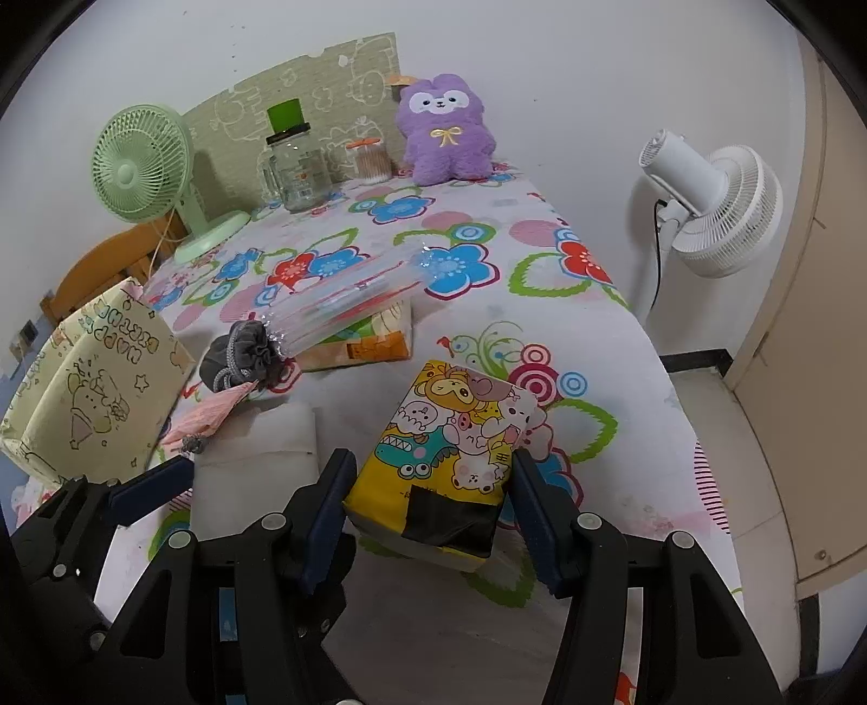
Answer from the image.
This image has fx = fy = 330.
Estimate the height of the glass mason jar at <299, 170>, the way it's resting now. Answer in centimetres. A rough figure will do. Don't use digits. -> twelve centimetres
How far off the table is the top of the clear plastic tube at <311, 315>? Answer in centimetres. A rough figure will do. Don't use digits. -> five centimetres
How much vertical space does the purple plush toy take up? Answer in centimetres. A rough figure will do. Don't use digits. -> fifteen centimetres
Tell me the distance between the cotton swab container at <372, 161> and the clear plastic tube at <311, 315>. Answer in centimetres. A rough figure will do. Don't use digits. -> forty-two centimetres
